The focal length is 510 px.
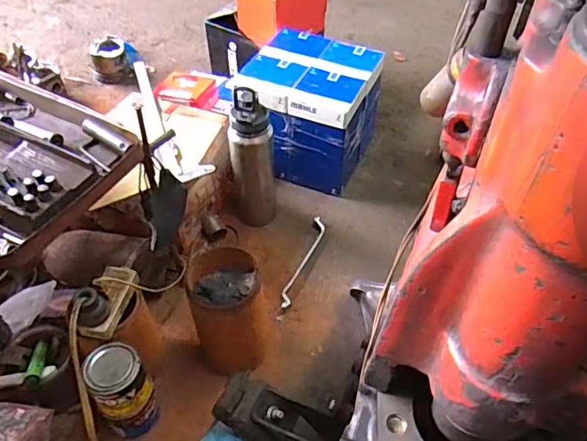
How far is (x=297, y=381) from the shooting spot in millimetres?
796

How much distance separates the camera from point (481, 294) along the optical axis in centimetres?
30.6

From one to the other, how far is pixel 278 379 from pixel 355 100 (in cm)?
52.0

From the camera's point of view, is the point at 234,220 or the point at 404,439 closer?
the point at 404,439

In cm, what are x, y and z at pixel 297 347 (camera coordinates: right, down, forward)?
(0.7, 21.1, 84.0)

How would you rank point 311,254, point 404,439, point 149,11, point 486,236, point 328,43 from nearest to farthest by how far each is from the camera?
point 486,236 → point 404,439 → point 311,254 → point 328,43 → point 149,11

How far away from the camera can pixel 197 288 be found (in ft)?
2.386

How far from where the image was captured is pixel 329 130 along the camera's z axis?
0.965 metres

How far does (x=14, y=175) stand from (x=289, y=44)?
2.205 ft

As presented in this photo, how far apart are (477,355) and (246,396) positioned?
1.385 feet

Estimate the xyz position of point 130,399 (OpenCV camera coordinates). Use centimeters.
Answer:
(-20.9, 23.0, 66.4)

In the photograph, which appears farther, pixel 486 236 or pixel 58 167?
pixel 58 167

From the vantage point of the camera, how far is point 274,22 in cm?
110.4

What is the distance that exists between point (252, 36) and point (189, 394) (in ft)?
2.546

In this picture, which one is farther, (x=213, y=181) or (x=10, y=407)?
(x=213, y=181)

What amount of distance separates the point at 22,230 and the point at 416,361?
0.396m

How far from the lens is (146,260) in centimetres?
82.6

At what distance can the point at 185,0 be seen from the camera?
1.670 meters

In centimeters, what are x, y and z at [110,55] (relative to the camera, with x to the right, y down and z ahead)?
(-46.3, -41.7, 131.5)

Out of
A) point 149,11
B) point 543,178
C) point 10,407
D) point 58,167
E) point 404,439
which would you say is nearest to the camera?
point 543,178

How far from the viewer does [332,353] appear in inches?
32.81

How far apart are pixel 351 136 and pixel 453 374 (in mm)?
717

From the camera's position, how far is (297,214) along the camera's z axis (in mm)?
1037
